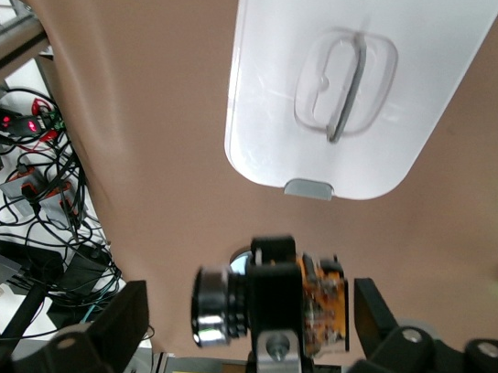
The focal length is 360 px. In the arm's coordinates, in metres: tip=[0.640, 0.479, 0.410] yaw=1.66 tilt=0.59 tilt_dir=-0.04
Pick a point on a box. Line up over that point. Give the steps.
Box: pixel (364, 64)
Spot straight below the gripper: (280, 56)
Gap right in the picture ≈ 0.079 m
Gap up in the picture ≈ 0.007 m, ignoring height (the point only appears below the landing spot because of the viewpoint)
Picture right, in the arm's axes = (cos(yaw), sin(yaw)) = (cos(1.66), sin(1.66)) = (-0.089, 0.996)
Picture up, in the arm's axes = (-sin(yaw), cos(yaw)) = (-0.996, -0.089)
Move = gap right * picture right + gap up * picture up = 0.079 * (-0.089, 0.996) + 0.007 * (-0.996, -0.089) = (-0.014, 0.078) m
Goal = tip + move = (0.640, 0.479) + (-0.014, 0.078) = (0.626, 0.557) m
Distance to move = sqrt((-0.014)^2 + 0.078^2) = 0.079 m
Lined up before the move (within 0.02 m)? 0.079 >= 0.02, so no
